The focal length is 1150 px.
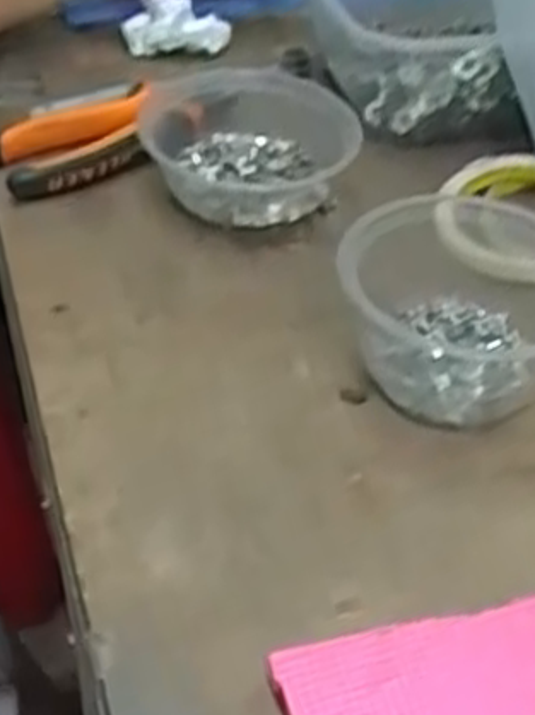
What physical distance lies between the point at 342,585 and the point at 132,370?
155mm

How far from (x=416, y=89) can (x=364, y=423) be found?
0.24 metres

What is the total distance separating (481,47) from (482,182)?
7.7 centimetres

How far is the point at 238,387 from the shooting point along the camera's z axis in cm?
53.5

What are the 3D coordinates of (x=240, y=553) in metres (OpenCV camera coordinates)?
(-0.011, 0.077, 0.451)

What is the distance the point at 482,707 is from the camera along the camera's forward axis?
0.40 m

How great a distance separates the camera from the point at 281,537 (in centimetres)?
45.9

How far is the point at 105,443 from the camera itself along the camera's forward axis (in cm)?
49.9

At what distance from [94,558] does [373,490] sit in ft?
0.39

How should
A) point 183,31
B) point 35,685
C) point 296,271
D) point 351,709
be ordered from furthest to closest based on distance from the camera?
1. point 35,685
2. point 183,31
3. point 296,271
4. point 351,709

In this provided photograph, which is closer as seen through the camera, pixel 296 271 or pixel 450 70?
pixel 296 271

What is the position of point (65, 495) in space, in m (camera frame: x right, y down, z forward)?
(-0.082, 0.057, 0.477)

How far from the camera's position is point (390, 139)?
68.7cm

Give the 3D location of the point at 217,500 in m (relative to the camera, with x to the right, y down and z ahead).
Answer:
(-0.020, 0.059, 0.476)

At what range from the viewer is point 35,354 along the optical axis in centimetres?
52.9

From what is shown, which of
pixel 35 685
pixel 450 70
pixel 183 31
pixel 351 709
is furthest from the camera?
pixel 35 685

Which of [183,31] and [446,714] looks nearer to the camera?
[446,714]

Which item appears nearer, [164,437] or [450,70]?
[164,437]

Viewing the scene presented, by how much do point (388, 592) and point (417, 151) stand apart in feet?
1.08

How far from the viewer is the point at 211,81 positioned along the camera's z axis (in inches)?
26.09

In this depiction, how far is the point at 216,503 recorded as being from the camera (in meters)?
0.47

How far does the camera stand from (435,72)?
2.182 ft

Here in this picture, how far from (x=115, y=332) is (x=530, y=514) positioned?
213mm
